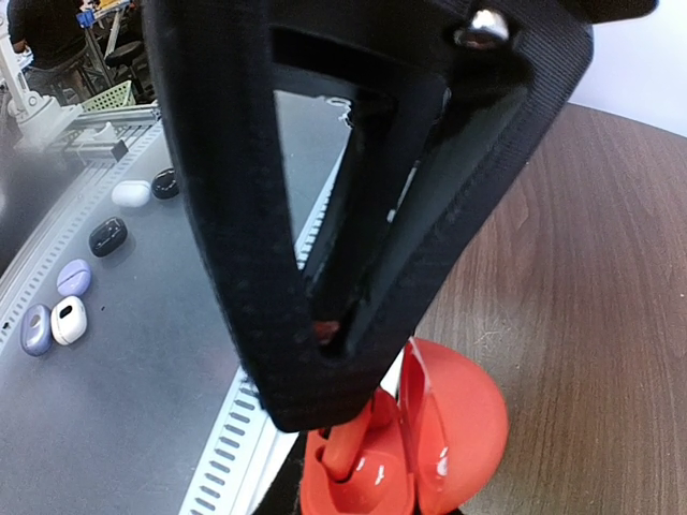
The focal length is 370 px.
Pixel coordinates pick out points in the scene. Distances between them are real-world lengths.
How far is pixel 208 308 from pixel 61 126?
0.656 m

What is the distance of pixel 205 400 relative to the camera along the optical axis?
0.879ft

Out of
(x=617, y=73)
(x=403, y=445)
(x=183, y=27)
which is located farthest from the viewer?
(x=617, y=73)

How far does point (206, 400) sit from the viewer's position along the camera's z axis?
0.268 m

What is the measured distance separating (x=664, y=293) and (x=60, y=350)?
0.646m

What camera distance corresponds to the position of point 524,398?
0.246 metres

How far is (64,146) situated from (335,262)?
30.08 inches

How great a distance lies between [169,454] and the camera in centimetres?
24.0

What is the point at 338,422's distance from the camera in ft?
0.183

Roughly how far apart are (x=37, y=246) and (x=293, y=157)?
417 mm

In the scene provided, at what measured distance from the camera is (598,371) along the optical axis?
9.72 inches

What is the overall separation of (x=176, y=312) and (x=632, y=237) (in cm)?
49.1

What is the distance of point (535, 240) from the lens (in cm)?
33.6

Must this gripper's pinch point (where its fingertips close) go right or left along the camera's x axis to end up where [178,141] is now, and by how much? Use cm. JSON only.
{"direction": "left", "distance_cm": 1.6}

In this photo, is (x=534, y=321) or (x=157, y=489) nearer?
(x=157, y=489)

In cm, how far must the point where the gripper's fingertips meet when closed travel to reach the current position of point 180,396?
23.8

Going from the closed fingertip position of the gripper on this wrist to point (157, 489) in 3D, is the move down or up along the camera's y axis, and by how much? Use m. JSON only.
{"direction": "down", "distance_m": 0.132}

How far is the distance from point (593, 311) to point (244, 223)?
1.131 feet

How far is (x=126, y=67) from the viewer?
237.3cm

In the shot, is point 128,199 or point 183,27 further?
point 128,199

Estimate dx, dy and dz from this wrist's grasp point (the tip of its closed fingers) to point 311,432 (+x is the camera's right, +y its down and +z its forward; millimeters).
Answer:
(-10, -16, -20)

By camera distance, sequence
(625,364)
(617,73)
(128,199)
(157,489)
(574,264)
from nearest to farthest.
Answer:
(157,489) < (625,364) < (574,264) < (128,199) < (617,73)

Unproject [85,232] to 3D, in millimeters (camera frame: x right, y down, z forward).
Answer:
(-364, -32, 412)

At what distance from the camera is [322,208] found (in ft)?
1.263

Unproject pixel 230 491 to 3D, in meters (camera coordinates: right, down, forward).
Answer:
(-0.088, 0.176, 0.222)

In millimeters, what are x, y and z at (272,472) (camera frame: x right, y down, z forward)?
(-56, 159, 231)

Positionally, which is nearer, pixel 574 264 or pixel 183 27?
pixel 183 27
